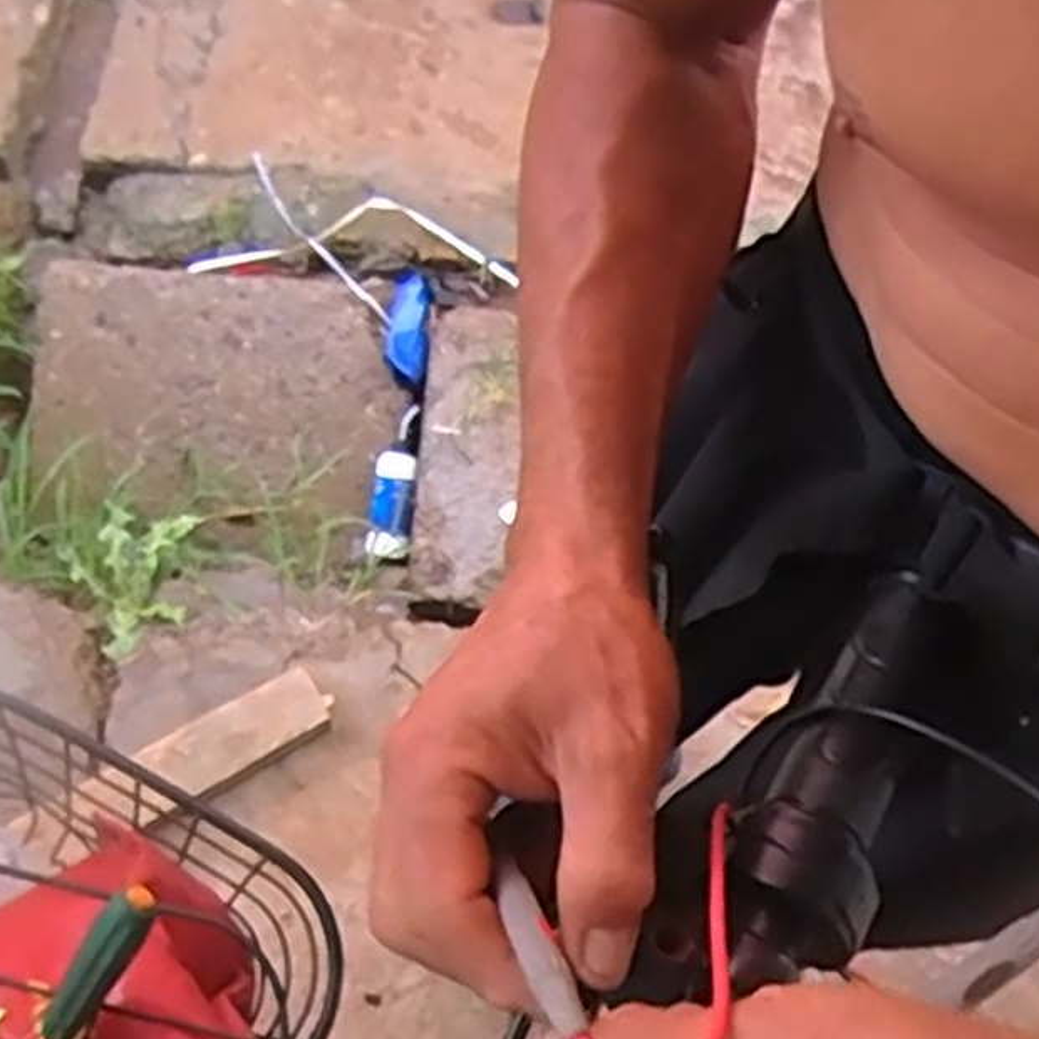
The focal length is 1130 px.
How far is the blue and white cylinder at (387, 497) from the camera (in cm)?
171.4
